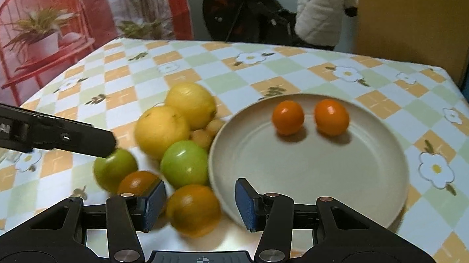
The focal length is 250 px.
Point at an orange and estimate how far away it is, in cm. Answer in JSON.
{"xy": [287, 116], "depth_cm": 24.9}
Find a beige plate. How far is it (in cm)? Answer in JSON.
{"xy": [360, 167], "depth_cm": 20.6}
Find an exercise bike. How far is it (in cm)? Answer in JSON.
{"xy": [239, 9], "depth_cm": 116.3}
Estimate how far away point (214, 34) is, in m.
1.455
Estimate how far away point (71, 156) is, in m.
0.301
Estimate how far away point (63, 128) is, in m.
0.124
